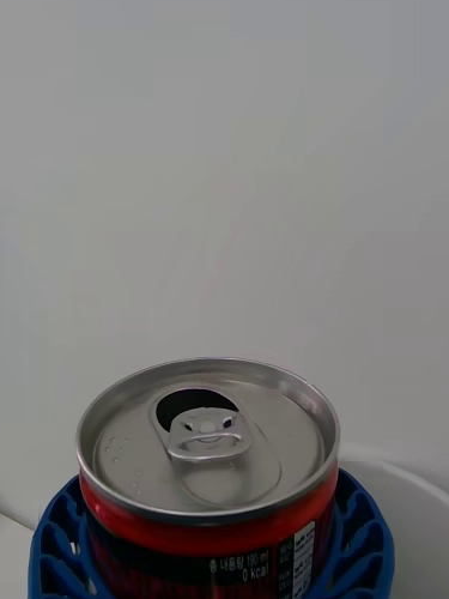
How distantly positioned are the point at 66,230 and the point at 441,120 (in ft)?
0.89

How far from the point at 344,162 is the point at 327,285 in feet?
0.21

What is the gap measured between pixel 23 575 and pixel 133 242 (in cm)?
43.1

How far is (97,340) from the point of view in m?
0.39

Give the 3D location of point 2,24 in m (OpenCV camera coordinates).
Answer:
(-0.158, -0.196, 0.330)

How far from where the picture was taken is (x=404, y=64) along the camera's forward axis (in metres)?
0.20

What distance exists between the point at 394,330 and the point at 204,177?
0.452ft

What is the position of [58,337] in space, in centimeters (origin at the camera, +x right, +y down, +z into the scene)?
(-15.1, 3.4, 42.0)

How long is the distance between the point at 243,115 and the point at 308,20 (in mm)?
54

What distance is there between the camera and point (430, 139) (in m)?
0.21

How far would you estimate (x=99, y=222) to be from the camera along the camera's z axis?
34.1 centimetres

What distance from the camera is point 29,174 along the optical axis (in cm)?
36.7

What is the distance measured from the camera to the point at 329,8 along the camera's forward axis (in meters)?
0.21

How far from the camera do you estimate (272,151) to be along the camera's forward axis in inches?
9.91

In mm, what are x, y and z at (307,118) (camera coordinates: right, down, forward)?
(41, -90, 235)

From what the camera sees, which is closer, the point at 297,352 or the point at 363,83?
the point at 363,83

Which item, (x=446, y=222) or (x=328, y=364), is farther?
(x=328, y=364)

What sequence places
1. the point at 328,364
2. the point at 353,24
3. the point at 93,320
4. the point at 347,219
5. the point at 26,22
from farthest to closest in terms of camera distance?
the point at 93,320
the point at 26,22
the point at 328,364
the point at 347,219
the point at 353,24

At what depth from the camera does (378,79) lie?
212 mm

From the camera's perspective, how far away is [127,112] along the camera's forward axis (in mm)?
297

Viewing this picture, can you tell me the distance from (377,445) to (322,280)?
0.10 meters

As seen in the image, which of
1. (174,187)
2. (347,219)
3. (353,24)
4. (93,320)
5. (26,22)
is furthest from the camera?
(93,320)

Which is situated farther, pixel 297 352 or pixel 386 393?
pixel 297 352
